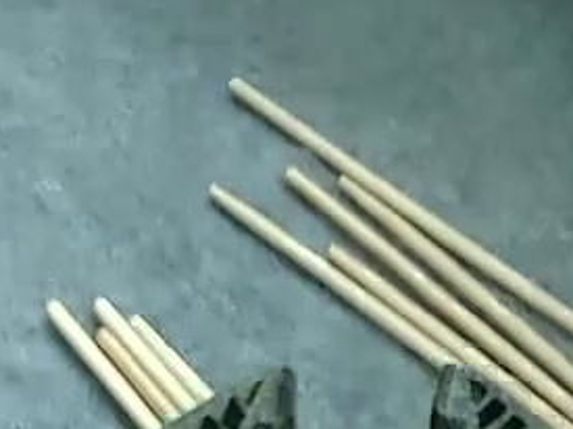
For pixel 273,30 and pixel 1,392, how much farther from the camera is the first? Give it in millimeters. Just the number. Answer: 82
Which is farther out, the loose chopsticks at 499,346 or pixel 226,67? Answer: pixel 226,67
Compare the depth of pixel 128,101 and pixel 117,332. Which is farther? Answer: pixel 128,101
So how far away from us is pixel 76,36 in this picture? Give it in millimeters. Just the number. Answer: 394
